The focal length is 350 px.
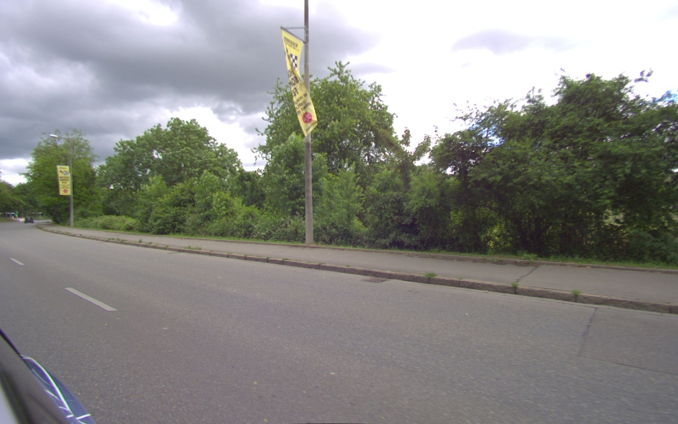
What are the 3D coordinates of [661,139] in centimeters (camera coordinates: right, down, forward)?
(664, -140, 713)

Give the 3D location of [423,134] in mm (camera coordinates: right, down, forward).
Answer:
(3105, -2553, 12128)

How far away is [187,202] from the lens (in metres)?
25.7

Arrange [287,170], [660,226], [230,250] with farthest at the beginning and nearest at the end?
[287,170] → [230,250] → [660,226]

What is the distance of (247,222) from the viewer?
18.6 metres

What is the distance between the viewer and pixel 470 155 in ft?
31.2

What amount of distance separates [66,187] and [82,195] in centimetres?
1087

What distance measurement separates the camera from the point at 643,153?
789 cm

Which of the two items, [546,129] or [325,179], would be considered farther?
[325,179]

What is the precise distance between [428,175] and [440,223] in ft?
5.78

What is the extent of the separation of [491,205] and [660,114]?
4.25 m

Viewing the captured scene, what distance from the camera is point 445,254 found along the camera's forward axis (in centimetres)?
980

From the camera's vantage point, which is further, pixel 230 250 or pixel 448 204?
pixel 230 250

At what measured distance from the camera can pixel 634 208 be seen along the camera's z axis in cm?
818

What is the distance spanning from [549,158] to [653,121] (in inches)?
86.2

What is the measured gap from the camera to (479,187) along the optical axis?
9502mm

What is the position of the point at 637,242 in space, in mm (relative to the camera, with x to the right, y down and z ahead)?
(8010, 823, 9275)

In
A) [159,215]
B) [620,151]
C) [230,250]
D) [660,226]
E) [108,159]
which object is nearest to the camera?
[620,151]

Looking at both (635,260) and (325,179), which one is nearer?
(635,260)

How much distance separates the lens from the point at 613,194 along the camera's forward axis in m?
7.71

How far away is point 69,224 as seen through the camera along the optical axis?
50.8 meters

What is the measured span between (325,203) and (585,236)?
9920 millimetres

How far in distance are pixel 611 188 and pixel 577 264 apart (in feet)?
5.69
